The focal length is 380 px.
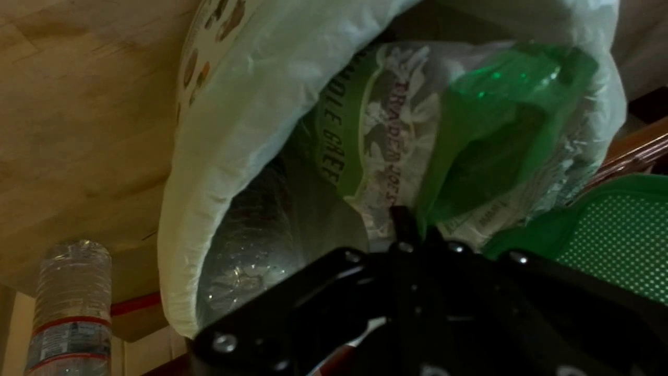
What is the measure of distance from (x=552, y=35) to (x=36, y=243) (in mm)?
479

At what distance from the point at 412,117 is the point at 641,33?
1.970 feet

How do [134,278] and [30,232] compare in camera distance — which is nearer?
[30,232]

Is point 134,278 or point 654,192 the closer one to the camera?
point 654,192

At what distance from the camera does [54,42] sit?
0.924ft

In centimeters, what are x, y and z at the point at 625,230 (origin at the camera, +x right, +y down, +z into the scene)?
(16.8, 2.4, 22.3)

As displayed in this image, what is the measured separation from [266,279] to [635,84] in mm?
705

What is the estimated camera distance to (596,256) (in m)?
0.230

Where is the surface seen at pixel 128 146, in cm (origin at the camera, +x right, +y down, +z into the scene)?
(-19.7, -4.0, 36.1)

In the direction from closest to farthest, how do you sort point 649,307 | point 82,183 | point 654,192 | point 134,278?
point 649,307 < point 654,192 < point 82,183 < point 134,278

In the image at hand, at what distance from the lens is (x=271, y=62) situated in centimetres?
13.8

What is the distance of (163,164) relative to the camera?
15.34 inches

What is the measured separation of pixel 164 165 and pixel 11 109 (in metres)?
0.126

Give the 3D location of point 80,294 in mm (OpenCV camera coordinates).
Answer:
(-247, 102, 369)

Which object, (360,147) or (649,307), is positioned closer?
(649,307)

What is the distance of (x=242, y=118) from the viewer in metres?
0.145

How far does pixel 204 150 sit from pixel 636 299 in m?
0.153

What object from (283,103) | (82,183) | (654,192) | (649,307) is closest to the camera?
(649,307)

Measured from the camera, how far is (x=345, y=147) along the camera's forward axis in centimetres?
16.2

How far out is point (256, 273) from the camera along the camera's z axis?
0.228 meters

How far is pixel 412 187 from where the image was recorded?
0.498ft

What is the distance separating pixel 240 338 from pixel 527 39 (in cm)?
17.4

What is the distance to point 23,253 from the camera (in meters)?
0.396
